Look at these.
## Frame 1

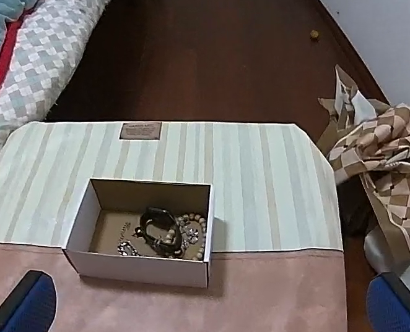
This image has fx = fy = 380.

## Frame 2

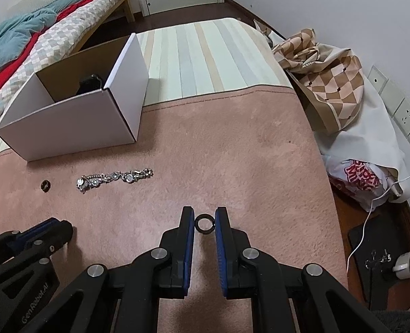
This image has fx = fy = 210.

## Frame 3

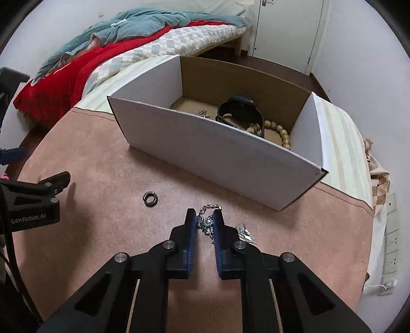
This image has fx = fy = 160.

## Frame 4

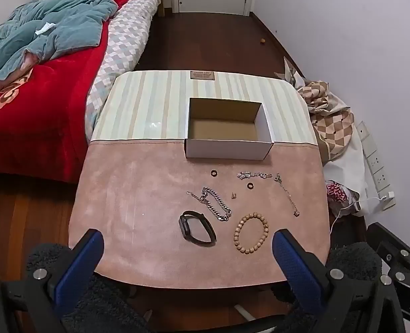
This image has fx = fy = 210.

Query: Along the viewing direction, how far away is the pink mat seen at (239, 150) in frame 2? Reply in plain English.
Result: The depth at the pink mat seen at (239, 150) in frame 2 is 18.6 cm.
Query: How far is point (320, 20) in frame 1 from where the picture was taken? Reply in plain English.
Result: Looking through the camera, point (320, 20) in frame 1 is about 205.2 cm away.
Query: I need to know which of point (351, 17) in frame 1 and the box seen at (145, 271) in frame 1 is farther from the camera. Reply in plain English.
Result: Of the pair point (351, 17) in frame 1 and the box seen at (145, 271) in frame 1, the one farther out is point (351, 17) in frame 1.
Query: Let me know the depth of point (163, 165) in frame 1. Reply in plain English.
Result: Point (163, 165) in frame 1 sits 64.2 cm from the camera.
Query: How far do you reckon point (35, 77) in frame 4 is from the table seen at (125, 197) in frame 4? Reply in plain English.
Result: The estimated distance from the table seen at (125, 197) in frame 4 to point (35, 77) in frame 4 is 61.4 cm.
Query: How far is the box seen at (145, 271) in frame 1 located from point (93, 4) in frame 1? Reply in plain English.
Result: A straight line from the box seen at (145, 271) in frame 1 to point (93, 4) in frame 1 would be 108.2 cm long.
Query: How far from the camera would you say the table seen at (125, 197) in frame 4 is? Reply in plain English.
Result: The z-distance from the camera to the table seen at (125, 197) in frame 4 is 39.9 cm.
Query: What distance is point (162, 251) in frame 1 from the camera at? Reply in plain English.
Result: The z-distance from the camera to point (162, 251) in frame 1 is 52.4 cm.
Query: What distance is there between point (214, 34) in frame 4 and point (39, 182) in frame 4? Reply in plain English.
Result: A string stretched from point (214, 34) in frame 4 to point (39, 182) in frame 4 would measure 188.1 cm.
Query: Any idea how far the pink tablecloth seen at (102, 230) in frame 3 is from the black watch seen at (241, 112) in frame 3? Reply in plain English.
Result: The segment joining the pink tablecloth seen at (102, 230) in frame 3 and the black watch seen at (241, 112) in frame 3 has a length of 20.1 cm.
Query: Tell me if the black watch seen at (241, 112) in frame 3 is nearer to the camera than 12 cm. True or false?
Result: false
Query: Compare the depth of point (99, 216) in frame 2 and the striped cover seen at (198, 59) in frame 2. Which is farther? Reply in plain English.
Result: In terms of distance to the camera, between point (99, 216) in frame 2 and the striped cover seen at (198, 59) in frame 2 the larger belongs to the striped cover seen at (198, 59) in frame 2.
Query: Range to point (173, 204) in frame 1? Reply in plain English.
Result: From where the picture was taken, point (173, 204) in frame 1 is about 55.1 cm away.
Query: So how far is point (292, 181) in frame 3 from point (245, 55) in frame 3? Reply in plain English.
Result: As the crow flies, point (292, 181) in frame 3 to point (245, 55) in frame 3 is 236.9 cm.
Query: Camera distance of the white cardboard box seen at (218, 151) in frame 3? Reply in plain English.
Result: In camera coordinates, the white cardboard box seen at (218, 151) in frame 3 has a depth of 10.9 cm.
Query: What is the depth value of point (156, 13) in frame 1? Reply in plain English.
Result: The distance from the camera to point (156, 13) in frame 1 is 213.5 cm.
